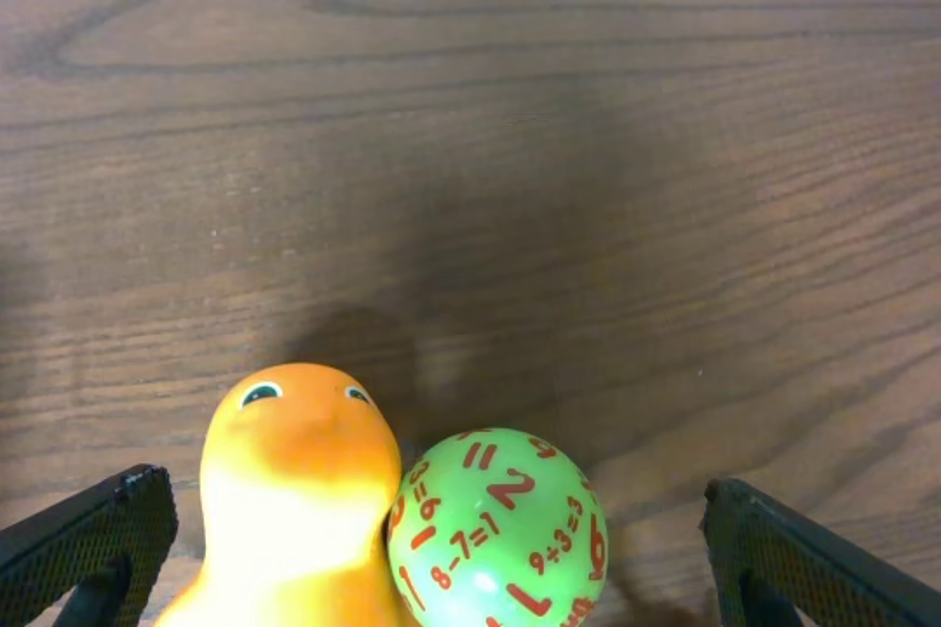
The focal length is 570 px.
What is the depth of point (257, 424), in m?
0.16
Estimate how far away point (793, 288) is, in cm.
22.7
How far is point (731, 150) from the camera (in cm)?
24.3
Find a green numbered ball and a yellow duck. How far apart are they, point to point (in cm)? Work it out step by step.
Green numbered ball: at (499, 549), depth ≈ 14.4 cm
Yellow duck: at (302, 455), depth ≈ 15.3 cm
Offset in the image plane ≈ 5.7 cm
Depth offset = 15.3 - 14.4 = 0.9 cm
Total distance = √(offset in the image plane² + depth offset²) = √(5.7² + 0.9²) = 5.8 cm
